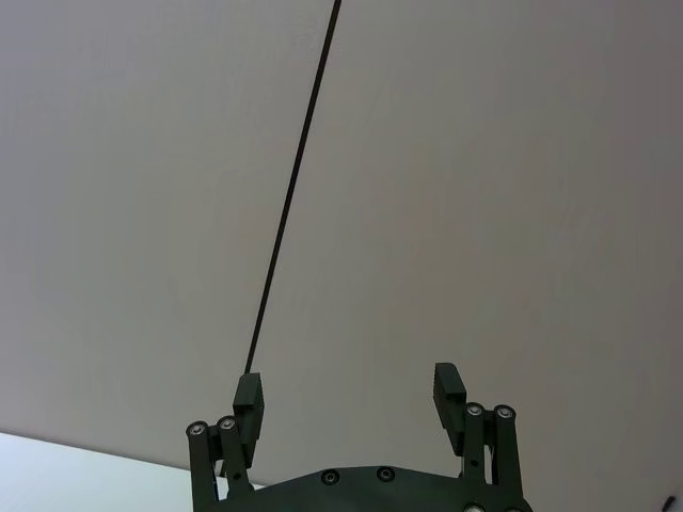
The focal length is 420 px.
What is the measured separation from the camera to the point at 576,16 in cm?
23.3

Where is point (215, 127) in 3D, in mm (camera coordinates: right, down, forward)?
(-76, -78, 255)

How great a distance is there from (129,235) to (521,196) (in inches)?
10.13

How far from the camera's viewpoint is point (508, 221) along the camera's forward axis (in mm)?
276

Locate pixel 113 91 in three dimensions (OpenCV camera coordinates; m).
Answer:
(-0.132, -0.097, 0.244)

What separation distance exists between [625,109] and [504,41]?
86 mm

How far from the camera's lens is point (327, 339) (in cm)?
31.0

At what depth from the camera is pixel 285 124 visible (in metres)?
0.256

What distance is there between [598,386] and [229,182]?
1.010 ft

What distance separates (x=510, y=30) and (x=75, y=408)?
0.405 meters

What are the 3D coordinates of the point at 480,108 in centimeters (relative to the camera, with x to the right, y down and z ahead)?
(8.5, -8.9, 25.2)

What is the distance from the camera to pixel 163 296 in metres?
0.294

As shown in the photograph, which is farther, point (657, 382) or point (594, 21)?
point (657, 382)

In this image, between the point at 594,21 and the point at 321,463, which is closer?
the point at 594,21

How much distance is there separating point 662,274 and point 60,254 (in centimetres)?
41.0

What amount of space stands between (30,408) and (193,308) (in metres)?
0.165

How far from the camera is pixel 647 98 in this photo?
248mm

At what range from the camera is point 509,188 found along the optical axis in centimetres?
26.8

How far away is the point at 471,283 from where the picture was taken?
291 mm

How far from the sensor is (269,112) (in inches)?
9.91
